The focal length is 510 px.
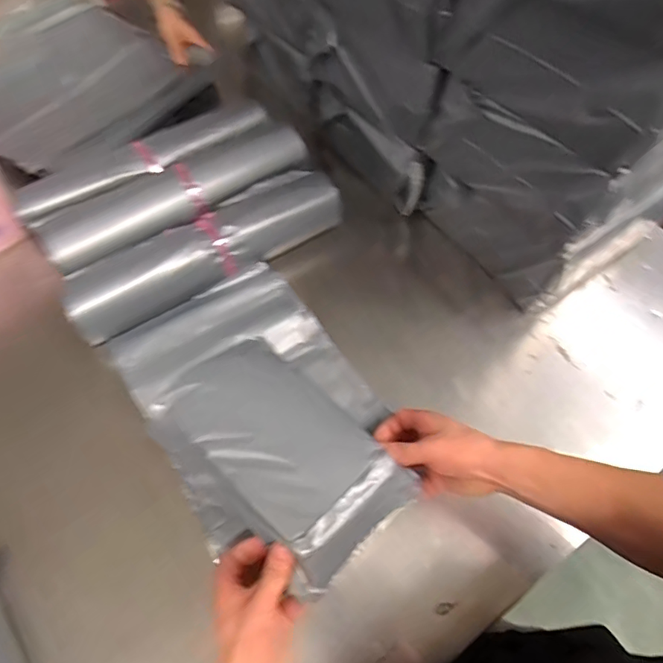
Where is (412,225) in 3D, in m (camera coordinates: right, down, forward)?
(0.137, -0.179, 0.861)

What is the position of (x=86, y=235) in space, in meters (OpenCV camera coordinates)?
(-0.342, -0.135, 0.711)

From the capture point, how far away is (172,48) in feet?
3.343

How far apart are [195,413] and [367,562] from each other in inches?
9.84

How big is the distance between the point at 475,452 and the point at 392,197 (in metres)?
0.474

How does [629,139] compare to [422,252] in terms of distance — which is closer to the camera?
[629,139]

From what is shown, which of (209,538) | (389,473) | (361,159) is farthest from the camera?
(361,159)

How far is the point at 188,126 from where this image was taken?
33.78 inches

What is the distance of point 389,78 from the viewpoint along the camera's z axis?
0.687m

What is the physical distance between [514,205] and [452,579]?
454 mm

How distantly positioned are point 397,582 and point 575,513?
20.3 centimetres

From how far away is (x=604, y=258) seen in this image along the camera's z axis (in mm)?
797

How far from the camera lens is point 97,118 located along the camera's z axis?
3.457ft

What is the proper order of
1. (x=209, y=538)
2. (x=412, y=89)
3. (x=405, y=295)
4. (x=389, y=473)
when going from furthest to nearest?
1. (x=405, y=295)
2. (x=412, y=89)
3. (x=209, y=538)
4. (x=389, y=473)

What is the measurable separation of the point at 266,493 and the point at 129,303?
0.353 metres

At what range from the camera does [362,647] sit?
1.712 ft

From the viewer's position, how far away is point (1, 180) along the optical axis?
2.432 ft

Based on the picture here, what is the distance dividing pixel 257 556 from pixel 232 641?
0.098m

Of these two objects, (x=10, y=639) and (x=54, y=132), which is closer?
(x=10, y=639)

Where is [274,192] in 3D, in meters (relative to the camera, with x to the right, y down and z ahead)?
(-0.090, -0.219, 0.802)

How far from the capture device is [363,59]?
2.329 feet

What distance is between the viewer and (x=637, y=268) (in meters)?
0.803

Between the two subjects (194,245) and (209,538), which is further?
(194,245)
